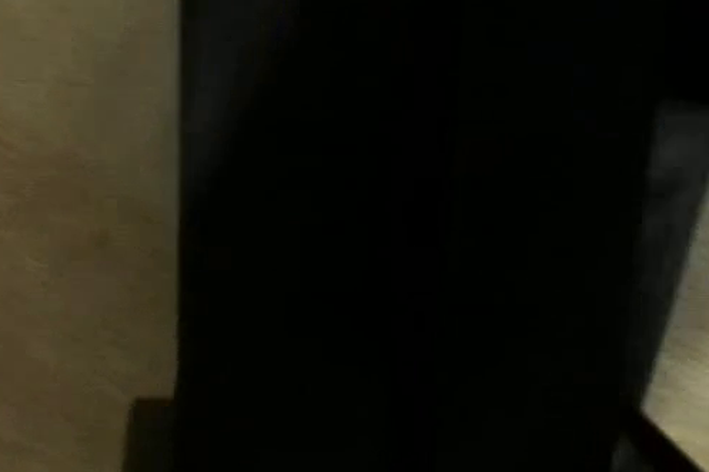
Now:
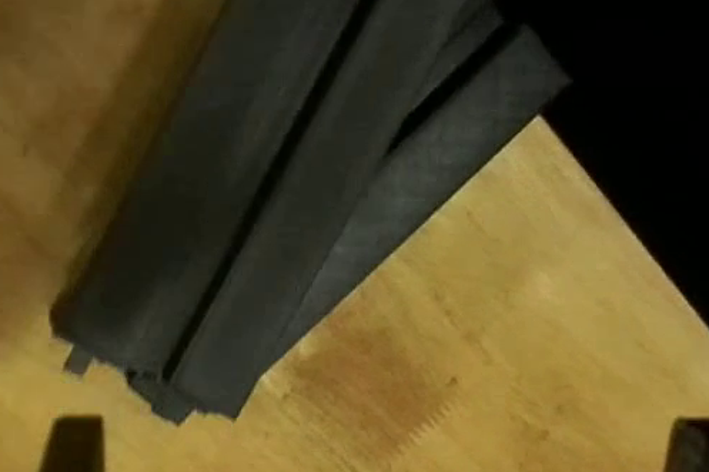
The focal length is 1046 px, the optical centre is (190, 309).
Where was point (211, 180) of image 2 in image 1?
out of view
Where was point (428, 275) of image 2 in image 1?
out of view
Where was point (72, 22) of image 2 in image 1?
[11, 288]
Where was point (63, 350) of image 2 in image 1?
out of view
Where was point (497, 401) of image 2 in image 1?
out of view
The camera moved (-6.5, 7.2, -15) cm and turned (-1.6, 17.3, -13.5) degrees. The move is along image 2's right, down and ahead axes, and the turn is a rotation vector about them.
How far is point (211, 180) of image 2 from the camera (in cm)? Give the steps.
Same point in image 1: out of view, so can't triangulate
Depth by eye ≈ 35.1 cm
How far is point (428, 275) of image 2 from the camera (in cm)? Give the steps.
Same point in image 1: out of view, so can't triangulate
Depth by eye ≈ 40.7 cm
